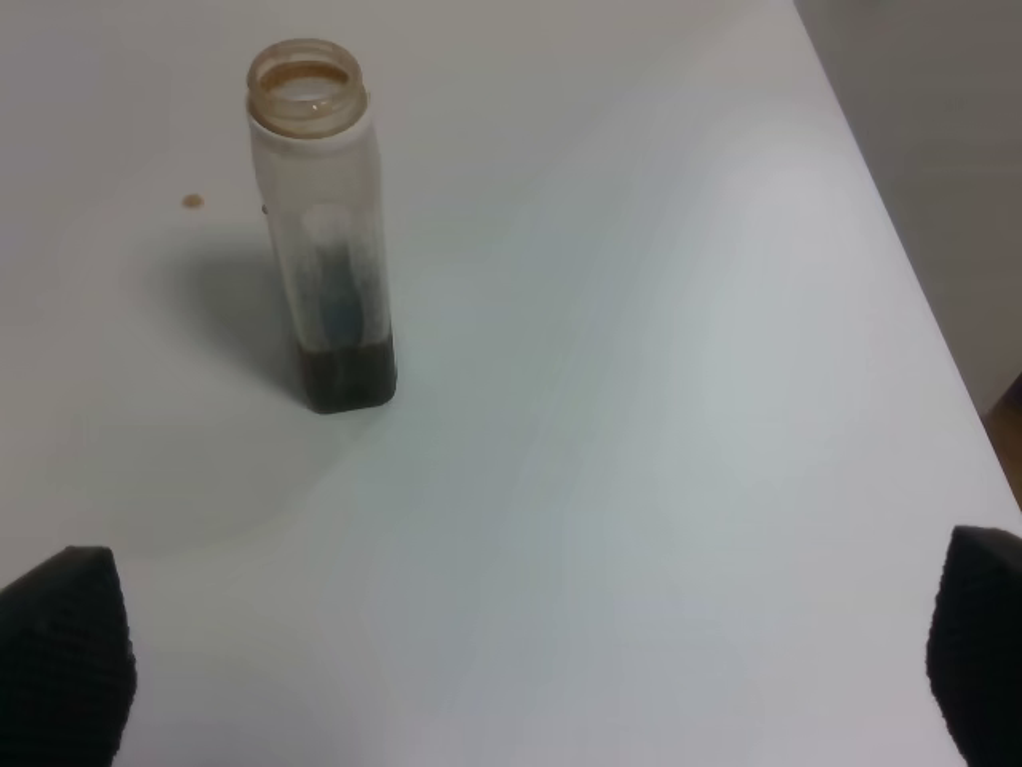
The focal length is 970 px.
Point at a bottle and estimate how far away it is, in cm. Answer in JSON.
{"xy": [320, 224], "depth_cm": 32.4}
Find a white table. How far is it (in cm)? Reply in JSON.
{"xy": [673, 401], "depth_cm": 42.8}
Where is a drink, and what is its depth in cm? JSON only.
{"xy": [345, 374], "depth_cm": 38.8}
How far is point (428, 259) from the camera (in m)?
0.468
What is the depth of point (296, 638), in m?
0.347
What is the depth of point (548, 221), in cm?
49.1
